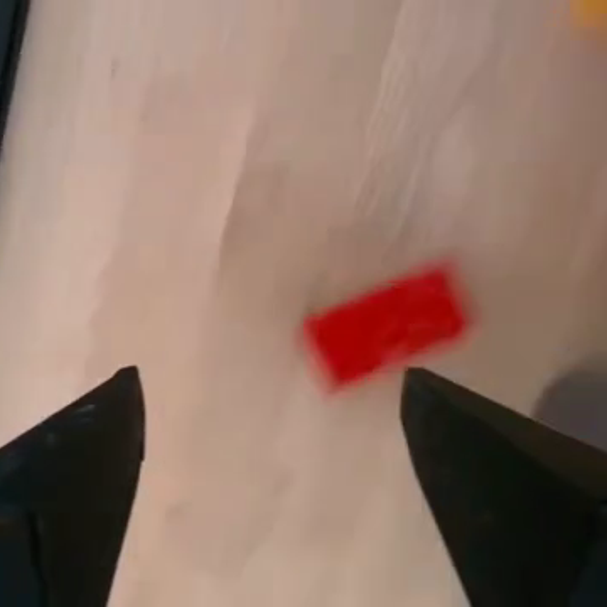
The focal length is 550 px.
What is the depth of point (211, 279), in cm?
24.1
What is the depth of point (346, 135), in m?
0.224
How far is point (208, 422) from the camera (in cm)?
25.1
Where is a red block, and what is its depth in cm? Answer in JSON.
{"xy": [381, 327], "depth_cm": 21.3}
